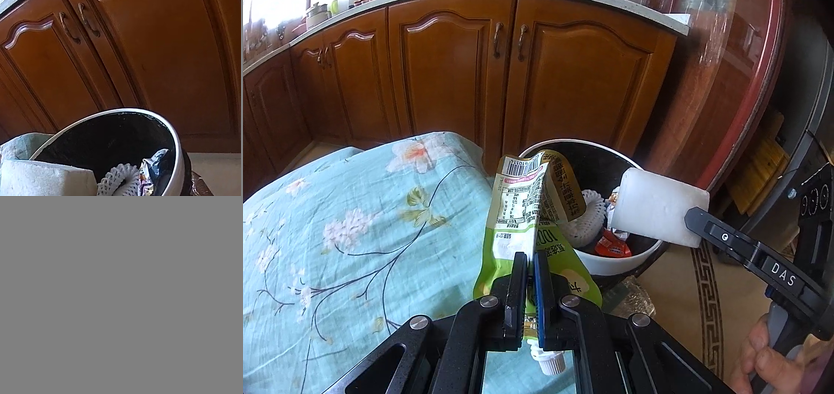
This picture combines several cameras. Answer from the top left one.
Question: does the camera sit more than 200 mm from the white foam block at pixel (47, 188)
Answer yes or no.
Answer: no

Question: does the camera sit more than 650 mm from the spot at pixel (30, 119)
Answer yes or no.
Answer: yes

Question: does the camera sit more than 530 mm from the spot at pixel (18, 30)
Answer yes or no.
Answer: yes

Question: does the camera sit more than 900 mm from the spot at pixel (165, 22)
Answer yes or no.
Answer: no

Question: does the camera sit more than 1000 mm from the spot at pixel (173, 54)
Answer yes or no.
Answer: no

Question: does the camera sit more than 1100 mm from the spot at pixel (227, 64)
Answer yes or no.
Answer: no

